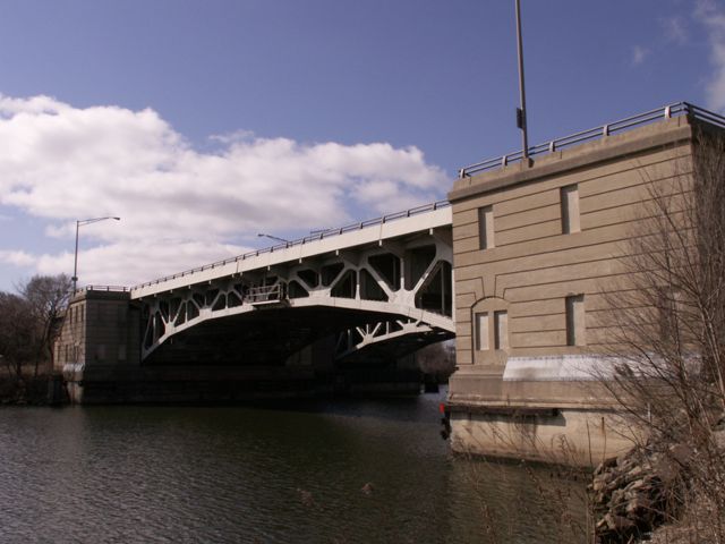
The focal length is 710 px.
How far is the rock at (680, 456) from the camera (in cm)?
804.7
